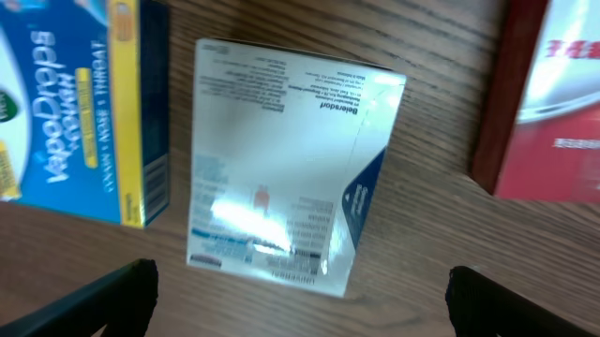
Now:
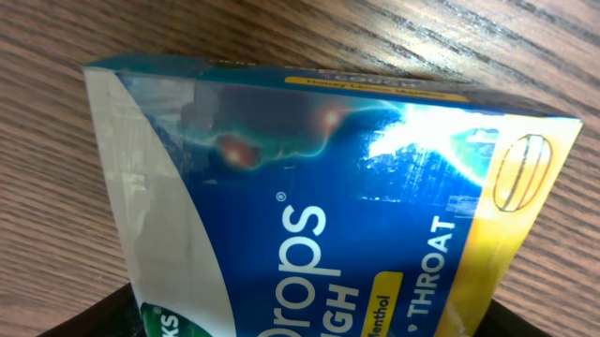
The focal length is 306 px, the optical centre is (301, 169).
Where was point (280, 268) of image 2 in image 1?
[34, 62]
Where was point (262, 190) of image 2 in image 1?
[17, 19]
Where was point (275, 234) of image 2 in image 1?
[28, 42]
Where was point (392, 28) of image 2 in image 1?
out of view
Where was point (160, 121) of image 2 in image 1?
out of view
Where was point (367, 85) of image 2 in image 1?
out of view
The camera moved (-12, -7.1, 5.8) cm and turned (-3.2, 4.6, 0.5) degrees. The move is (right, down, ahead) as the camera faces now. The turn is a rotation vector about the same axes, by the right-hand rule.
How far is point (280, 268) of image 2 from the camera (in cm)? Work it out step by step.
Same point in image 1: (34, 62)
Lens distortion: small
Without the rotation = (34, 62) rotated by (3.2, -4.6, -0.5) degrees = (-21, 36)
Disparity in x = -21 - 280 = -301 px
Pixels from centre = -21 - 301 = -322 px
Depth = (focal length × move right - pixels from centre × move ahead) / disparity = (306 × (-12) - (-322) × 5.8) / (-301) = (-3672 - (-1867.6)) / (-301) = -1804.4 / (-301) = 6.0 cm
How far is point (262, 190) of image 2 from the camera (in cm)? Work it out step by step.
Same point in image 1: (17, 19)
Lens distortion: small
Without the rotation = (17, 19) rotated by (3.2, -4.6, -0.5) degrees = (-44, -14)
Disparity in x = -44 - 262 = -306 px
Pixels from centre = -44 - 301 = -345 px
Depth = (focal length × move right - pixels from centre × move ahead) / disparity = (306 × (-12) - (-345) × 5.8) / (-306) = (-3672 - (-2001)) / (-306) = -1671 / (-306) = 5.5 cm
